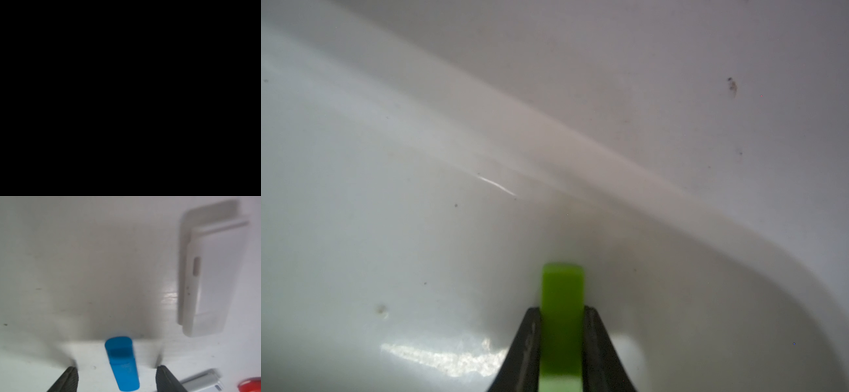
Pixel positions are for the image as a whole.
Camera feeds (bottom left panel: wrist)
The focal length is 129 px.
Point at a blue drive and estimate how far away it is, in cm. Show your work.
Pixel: (122, 365)
Edges: (111, 366), (135, 362)
Span in the image = sqrt((135 - 111)^2 + (366 - 362)^2) = 24 px
Actual span: about 1.6 cm
Distance from the camera = focal length * actual span / span in the image = 129 * 1.6 / 24 = 8.6 cm
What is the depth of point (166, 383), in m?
0.079
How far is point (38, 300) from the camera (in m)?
0.066
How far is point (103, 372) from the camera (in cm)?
10.2
